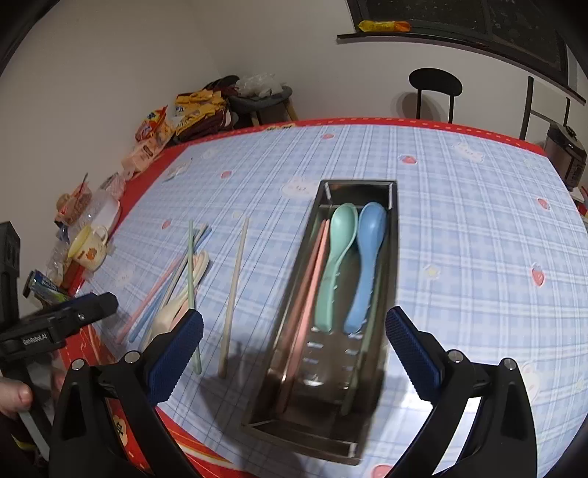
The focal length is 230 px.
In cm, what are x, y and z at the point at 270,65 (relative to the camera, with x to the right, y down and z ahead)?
(-12.5, -99.6, 96.0)

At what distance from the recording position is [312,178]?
355 mm

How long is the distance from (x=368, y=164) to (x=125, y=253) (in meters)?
0.518

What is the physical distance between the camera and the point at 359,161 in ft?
1.147

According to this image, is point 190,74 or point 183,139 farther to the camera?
point 190,74

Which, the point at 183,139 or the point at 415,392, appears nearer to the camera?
the point at 415,392

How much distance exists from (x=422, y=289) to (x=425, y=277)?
1.5 cm

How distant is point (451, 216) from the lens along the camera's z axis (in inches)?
9.34

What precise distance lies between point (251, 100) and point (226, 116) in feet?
0.554

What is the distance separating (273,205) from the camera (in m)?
0.339

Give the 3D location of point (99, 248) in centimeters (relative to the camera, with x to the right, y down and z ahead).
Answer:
(-46.9, 1.0, 39.8)

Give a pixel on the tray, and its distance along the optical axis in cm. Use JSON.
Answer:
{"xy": [390, 257], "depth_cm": 19.3}

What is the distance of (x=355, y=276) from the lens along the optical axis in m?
0.232

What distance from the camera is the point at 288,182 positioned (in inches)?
14.36

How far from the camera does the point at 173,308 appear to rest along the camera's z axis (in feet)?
0.828

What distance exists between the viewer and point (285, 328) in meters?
0.186

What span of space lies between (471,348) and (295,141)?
47.1 cm

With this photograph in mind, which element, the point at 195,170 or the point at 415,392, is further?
the point at 195,170
